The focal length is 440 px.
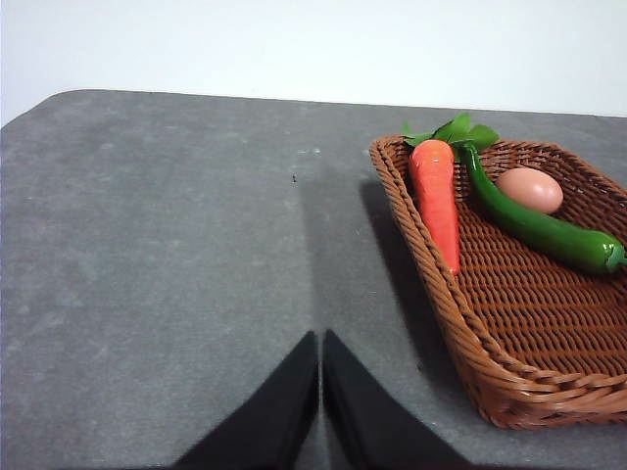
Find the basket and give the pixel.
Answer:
(460,324)

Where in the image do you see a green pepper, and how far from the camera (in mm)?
(538, 230), 356 mm

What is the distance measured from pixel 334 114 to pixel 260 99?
0.413 feet

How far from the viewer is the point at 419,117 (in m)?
0.68

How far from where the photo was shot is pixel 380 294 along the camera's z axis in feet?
1.07

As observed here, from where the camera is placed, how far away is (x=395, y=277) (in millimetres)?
343

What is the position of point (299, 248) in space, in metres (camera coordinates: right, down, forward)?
(-0.018, 0.010, 0.366)

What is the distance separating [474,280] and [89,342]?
0.852 feet

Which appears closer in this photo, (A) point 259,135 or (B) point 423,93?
(A) point 259,135

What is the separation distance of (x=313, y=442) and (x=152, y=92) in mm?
623

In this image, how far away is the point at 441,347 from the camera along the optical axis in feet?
0.94

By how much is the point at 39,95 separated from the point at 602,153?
0.81 meters

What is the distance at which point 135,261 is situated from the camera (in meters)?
0.34

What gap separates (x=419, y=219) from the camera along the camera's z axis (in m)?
0.29

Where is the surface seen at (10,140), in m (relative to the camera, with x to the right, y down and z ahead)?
(-0.351, -0.108, 0.504)

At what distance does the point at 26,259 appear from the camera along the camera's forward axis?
1.078ft

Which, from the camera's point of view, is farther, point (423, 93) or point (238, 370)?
point (423, 93)

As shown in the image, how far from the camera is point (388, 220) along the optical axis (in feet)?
1.36

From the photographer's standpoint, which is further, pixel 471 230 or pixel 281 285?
pixel 471 230
